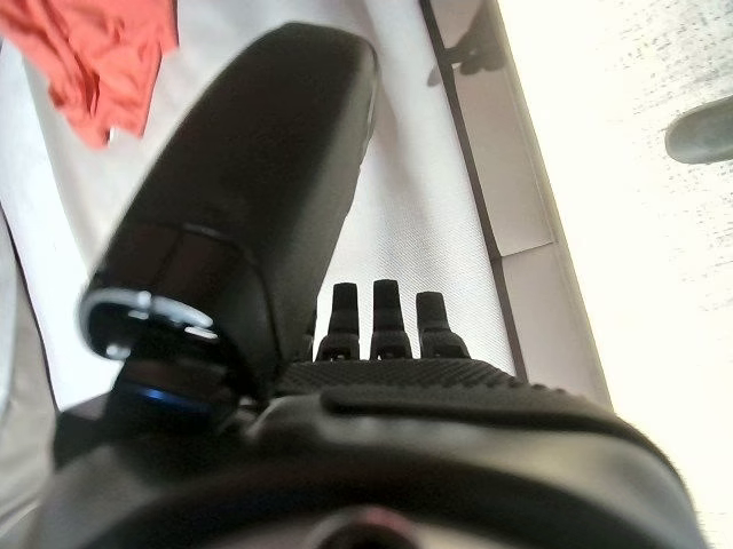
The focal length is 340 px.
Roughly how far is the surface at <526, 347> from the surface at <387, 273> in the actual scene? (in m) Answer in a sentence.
That's roughly 0.208m.

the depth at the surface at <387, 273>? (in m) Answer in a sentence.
The surface at <387, 273> sits about 0.366m away.

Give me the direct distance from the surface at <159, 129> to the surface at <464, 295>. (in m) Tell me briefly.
Roughly 0.393m in a straight line.

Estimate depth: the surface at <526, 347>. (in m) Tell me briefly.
Somewhere near 0.431m.

